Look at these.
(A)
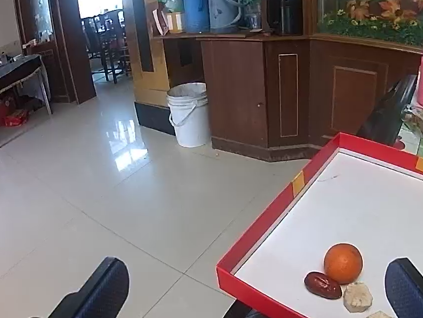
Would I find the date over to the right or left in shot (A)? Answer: right
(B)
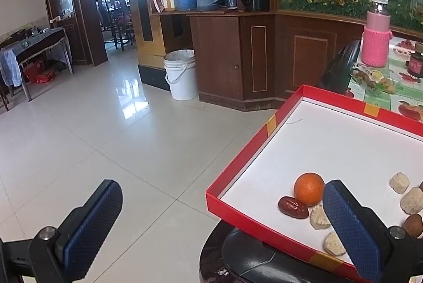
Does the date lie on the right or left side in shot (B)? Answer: right
